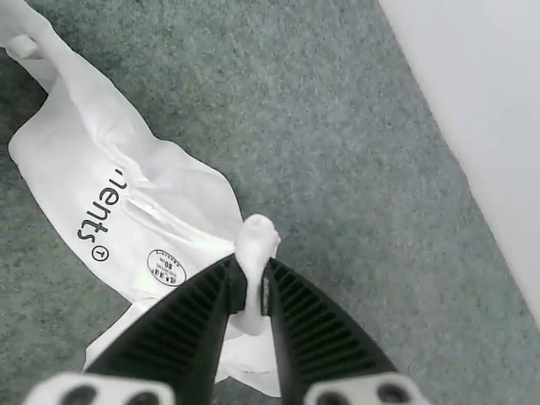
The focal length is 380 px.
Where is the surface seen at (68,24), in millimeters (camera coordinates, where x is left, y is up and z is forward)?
(152, 130, 276)

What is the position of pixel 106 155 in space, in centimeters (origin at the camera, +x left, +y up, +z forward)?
(10.8, 3.0, 24.1)

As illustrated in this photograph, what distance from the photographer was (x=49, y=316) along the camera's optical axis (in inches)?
10.60

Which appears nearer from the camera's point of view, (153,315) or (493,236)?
(153,315)

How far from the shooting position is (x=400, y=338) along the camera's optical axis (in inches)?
15.56

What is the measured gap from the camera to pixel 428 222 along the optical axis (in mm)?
414

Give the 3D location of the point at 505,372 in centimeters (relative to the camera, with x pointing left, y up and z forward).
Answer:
(-27.7, -20.6, 46.3)

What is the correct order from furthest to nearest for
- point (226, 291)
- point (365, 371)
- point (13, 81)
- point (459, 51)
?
point (459, 51) → point (13, 81) → point (226, 291) → point (365, 371)

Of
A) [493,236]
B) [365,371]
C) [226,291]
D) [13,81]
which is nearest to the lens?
[365,371]

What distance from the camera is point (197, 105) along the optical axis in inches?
12.36

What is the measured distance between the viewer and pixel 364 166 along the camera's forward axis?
0.382 m

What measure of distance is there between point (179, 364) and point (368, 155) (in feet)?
1.083

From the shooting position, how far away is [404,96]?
40.4 cm

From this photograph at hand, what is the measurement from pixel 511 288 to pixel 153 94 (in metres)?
0.463

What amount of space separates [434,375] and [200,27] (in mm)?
418

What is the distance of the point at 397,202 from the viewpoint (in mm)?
398

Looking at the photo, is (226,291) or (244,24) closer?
(226,291)

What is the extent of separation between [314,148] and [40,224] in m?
0.229

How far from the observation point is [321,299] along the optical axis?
0.364 ft

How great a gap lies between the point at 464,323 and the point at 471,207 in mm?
133

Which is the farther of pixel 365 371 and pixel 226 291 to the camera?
pixel 226 291

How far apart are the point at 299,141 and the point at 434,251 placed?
199 millimetres

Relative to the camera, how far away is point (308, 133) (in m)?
0.356
